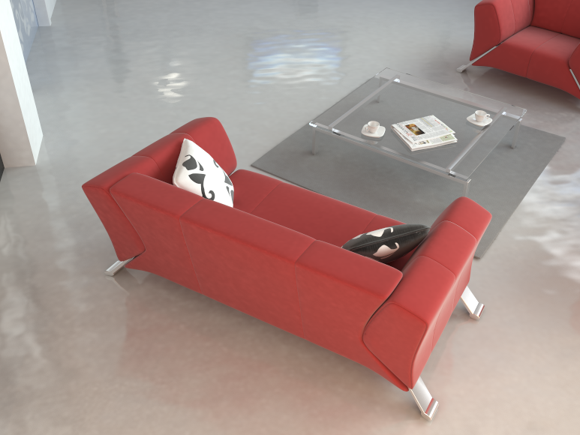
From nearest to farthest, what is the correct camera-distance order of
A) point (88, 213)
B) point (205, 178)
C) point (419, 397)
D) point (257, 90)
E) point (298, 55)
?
point (419, 397) → point (205, 178) → point (88, 213) → point (257, 90) → point (298, 55)

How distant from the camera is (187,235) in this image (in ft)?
9.99

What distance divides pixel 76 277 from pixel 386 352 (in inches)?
72.5

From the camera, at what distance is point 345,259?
2.76 m

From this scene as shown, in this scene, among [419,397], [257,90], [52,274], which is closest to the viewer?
[419,397]

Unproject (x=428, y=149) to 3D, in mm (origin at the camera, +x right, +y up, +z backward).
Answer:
(896, 440, -4272)

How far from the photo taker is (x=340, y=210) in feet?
11.8

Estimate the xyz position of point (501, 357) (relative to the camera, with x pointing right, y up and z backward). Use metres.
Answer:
(1.05, -0.70, -3.29)

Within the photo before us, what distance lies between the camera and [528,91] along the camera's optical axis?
5577 millimetres

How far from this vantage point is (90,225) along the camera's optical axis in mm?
4106

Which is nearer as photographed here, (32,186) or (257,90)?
(32,186)

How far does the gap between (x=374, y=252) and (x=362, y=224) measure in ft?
1.94

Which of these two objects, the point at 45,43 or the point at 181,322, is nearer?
the point at 181,322

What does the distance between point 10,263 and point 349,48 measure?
12.2ft

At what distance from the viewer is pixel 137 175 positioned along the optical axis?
3244 millimetres

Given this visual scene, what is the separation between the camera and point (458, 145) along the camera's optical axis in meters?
4.31

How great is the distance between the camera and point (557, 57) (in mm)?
5207

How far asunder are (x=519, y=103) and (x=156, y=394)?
3812mm

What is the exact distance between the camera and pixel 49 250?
3.92 m

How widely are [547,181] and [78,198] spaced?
3.14 m

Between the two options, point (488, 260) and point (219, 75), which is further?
point (219, 75)

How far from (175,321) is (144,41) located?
11.9 feet

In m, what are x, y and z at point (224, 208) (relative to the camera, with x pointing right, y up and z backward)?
(-0.30, 0.04, -3.04)
